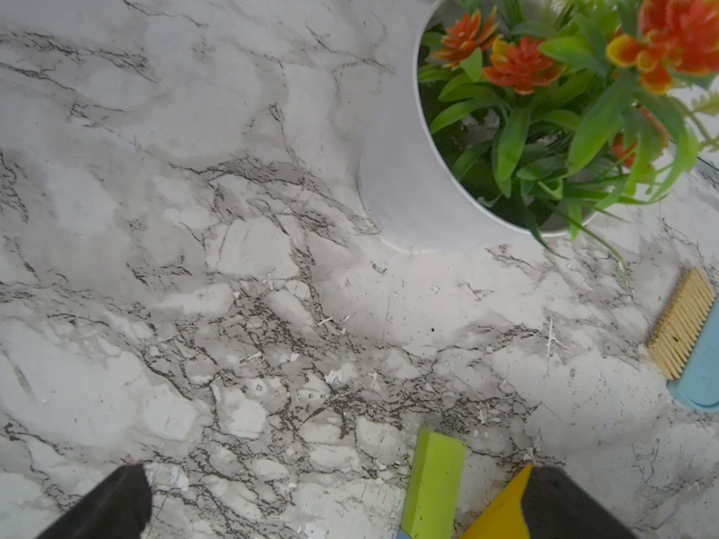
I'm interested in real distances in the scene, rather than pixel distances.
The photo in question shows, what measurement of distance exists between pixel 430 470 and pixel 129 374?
196mm

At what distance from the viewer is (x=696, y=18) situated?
0.362 ft

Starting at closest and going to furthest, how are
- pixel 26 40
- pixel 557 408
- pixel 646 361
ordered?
pixel 26 40, pixel 557 408, pixel 646 361

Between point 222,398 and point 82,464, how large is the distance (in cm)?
7.7

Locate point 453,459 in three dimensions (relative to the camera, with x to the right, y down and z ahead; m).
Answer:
(0.062, 0.119, 0.274)

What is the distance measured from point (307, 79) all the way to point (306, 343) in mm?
181

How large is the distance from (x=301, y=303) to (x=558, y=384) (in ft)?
0.739

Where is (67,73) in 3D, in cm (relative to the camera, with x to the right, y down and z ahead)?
(-17.8, -11.2, 22.6)

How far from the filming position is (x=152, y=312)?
22.7 cm

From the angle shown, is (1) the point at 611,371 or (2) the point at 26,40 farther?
(1) the point at 611,371

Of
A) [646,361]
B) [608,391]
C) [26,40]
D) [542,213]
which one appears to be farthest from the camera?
[646,361]

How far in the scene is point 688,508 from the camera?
0.375 metres

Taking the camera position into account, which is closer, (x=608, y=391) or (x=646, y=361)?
(x=608, y=391)

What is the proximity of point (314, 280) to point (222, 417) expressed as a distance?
9.8cm

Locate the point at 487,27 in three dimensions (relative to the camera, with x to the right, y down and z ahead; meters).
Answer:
(0.057, -0.102, 0.179)

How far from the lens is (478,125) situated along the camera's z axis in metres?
0.184

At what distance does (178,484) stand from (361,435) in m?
0.114

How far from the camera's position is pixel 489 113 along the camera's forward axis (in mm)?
177

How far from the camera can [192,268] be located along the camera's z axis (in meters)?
0.239

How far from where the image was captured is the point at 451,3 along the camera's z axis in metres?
0.193

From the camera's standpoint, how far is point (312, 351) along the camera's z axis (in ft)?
0.860

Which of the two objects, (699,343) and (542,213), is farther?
(699,343)

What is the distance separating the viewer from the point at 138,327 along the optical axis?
22.3cm
